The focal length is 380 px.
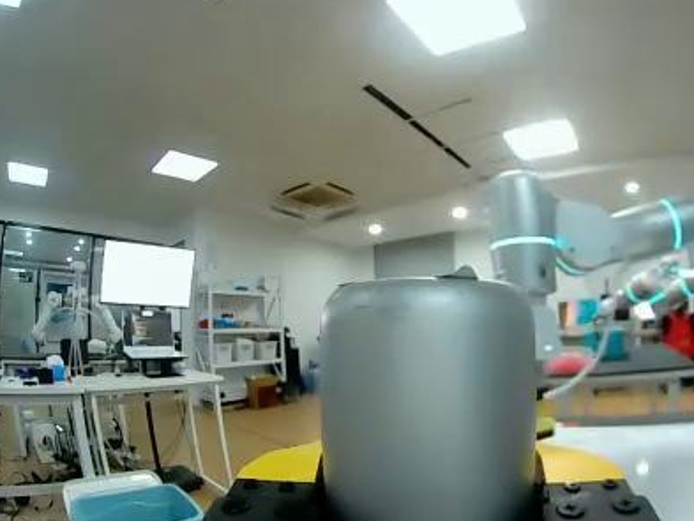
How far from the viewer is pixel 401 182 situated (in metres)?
4.196

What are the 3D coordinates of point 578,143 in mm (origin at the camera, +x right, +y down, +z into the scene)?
(2107, -1164, 2921)

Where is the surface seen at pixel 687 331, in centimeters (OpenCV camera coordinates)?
(355.5, 71.4, 268.9)

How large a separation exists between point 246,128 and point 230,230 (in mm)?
2418

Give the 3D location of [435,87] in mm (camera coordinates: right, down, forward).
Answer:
(574, -1262, 2449)

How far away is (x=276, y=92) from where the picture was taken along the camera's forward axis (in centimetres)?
255.3

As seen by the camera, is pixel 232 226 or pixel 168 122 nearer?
pixel 168 122

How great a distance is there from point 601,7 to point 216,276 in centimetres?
501.5

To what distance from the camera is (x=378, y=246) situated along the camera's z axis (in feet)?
21.252

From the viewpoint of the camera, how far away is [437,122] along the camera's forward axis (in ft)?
9.606

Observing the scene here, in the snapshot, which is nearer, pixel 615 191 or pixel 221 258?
pixel 615 191

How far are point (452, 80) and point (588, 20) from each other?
1042 mm

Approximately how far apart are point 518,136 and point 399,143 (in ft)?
3.529

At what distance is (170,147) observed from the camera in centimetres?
322.2

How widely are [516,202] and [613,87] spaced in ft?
8.415

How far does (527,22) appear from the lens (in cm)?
166.8

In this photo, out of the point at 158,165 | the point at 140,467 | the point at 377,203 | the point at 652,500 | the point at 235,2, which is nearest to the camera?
the point at 652,500

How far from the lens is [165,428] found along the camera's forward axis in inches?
129.67

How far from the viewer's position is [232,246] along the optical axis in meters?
5.181

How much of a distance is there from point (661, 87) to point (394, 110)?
2.111 m

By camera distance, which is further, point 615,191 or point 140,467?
point 615,191

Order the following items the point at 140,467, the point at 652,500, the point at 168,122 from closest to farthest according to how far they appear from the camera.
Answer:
the point at 652,500
the point at 140,467
the point at 168,122

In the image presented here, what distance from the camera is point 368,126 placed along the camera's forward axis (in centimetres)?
303.4
